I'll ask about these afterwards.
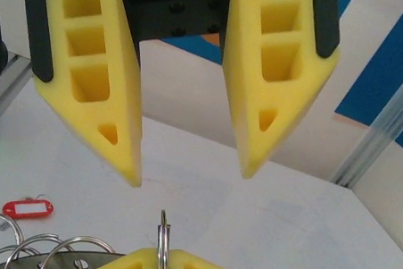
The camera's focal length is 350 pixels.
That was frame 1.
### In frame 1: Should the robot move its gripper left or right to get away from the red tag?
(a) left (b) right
(b)

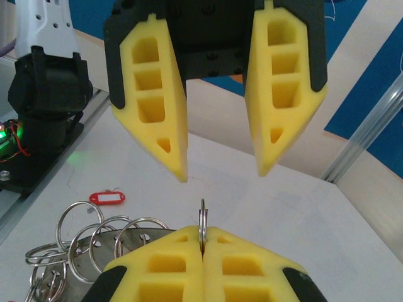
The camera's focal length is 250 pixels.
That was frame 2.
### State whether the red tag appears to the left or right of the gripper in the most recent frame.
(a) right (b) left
(b)

